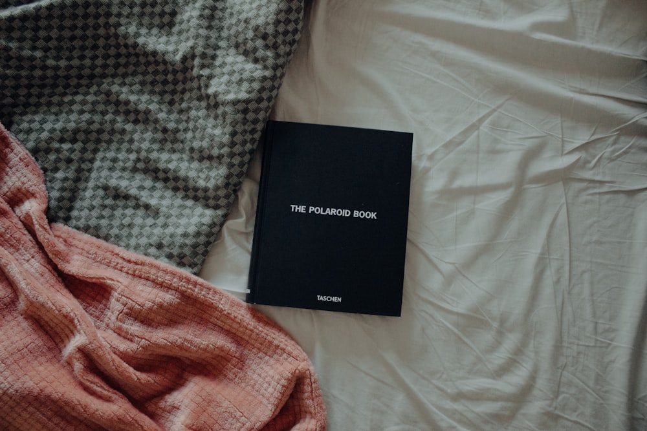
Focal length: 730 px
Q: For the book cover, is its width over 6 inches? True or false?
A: True.
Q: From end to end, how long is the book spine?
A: 9.7 inches.
